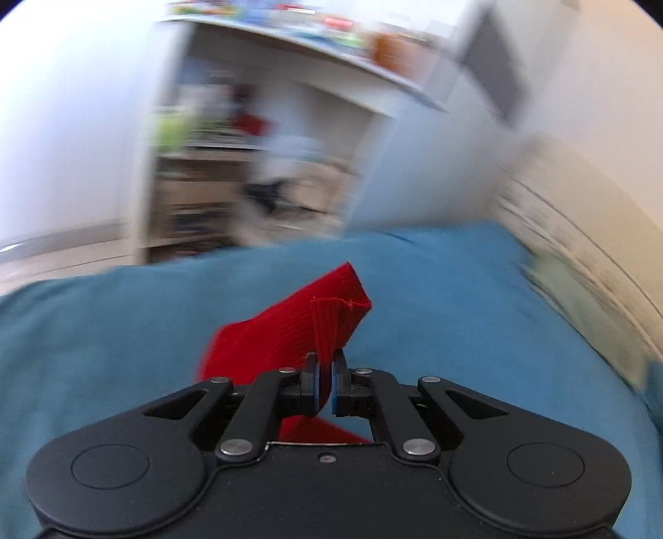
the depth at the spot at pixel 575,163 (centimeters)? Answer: 104.2 centimeters
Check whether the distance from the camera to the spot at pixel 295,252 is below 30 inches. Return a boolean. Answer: true
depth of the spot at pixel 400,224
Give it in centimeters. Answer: 91.8 centimeters
